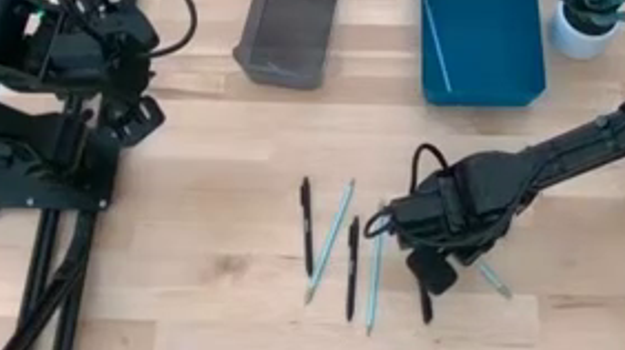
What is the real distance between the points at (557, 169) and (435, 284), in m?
0.260
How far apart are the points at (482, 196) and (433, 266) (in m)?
0.186
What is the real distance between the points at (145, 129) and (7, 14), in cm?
18.9
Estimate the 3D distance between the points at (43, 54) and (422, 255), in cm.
51.5
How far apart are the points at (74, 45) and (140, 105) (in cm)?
13.2
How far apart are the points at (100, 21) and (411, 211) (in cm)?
39.6
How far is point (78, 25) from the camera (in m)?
0.776
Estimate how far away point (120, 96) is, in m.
0.760
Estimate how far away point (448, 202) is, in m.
0.805
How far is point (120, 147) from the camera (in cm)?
75.1
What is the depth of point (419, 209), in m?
0.811
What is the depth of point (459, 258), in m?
0.919
